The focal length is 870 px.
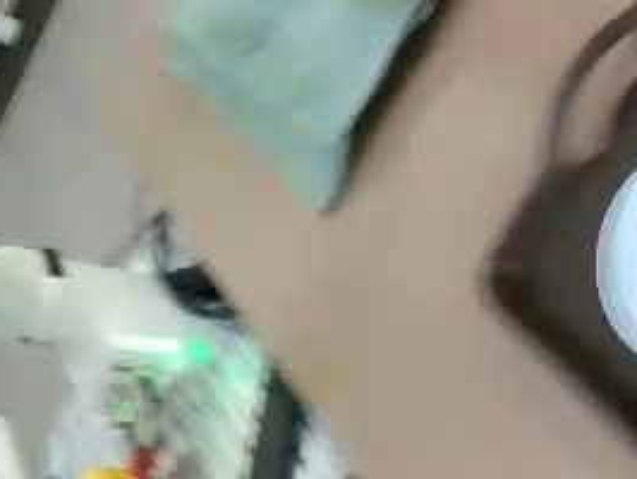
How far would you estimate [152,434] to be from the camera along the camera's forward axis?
0.988m

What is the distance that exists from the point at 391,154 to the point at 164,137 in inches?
13.70

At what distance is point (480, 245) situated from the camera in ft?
1.890

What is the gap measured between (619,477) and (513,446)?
7.6cm

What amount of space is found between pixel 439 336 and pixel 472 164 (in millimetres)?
121

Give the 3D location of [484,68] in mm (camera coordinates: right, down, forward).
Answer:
(121, -123, 611)

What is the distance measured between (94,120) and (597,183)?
108.06 inches

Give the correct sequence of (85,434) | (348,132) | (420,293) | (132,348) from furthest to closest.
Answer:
(85,434), (132,348), (348,132), (420,293)

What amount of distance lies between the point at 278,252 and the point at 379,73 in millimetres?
178

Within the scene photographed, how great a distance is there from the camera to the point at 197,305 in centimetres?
100.2

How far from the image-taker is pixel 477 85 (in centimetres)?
61.1

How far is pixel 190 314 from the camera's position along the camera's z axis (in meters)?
1.016

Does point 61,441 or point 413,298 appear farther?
point 61,441

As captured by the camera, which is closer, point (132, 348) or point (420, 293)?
point (420, 293)

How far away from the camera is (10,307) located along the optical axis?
88.8cm

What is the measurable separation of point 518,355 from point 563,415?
0.168 feet

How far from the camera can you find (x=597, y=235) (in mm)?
506

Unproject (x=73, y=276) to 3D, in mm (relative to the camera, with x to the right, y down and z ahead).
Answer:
(-276, 41, 954)

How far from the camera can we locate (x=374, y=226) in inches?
25.78

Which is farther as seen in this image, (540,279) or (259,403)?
(259,403)

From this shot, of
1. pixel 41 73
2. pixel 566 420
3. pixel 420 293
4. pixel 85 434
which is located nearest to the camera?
pixel 566 420

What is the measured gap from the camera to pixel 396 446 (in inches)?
22.90

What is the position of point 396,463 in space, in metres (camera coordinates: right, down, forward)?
(0.055, 0.151, 0.578)
